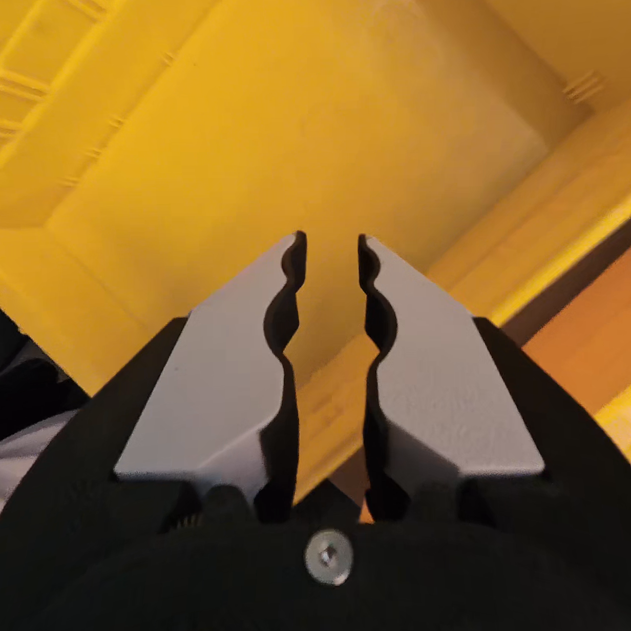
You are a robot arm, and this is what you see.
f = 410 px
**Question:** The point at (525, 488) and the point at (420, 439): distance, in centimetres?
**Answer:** 1.6 centimetres

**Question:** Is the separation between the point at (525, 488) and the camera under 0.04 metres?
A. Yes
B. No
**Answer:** B

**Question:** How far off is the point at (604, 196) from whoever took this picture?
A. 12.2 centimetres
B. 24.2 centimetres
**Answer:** A

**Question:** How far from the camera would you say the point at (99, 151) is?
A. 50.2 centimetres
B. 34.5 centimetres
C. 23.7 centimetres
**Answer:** C

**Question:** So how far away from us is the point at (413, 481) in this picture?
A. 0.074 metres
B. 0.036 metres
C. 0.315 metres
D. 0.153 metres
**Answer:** A

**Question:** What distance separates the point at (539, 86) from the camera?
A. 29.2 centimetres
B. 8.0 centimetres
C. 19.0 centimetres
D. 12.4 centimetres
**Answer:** C

